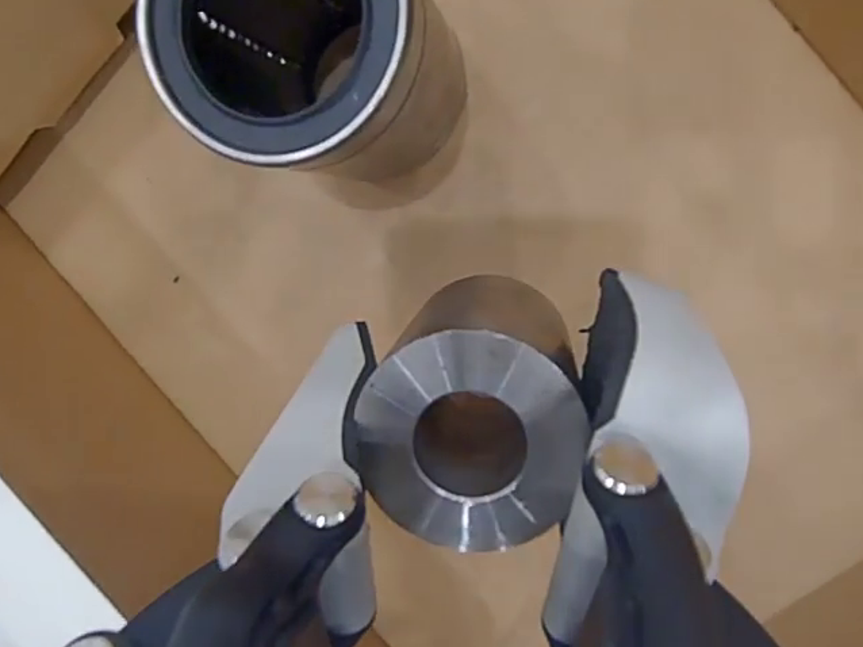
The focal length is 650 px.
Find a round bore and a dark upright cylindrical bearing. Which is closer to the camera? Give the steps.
Round bore: pixel (467, 450), depth ≈ 10.3 cm
Dark upright cylindrical bearing: pixel (276, 15), depth ≈ 13.2 cm
Depths: 10.3 < 13.2
Closer to the camera: round bore
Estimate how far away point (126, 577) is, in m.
0.151
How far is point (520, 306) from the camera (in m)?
0.117
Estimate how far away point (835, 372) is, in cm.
16.9
